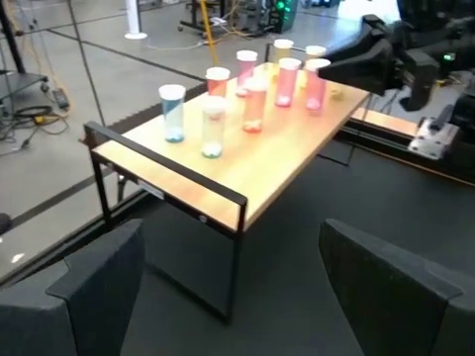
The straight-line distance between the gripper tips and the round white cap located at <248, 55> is 397 mm.
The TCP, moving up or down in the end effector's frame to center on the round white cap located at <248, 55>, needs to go 67 mm up.
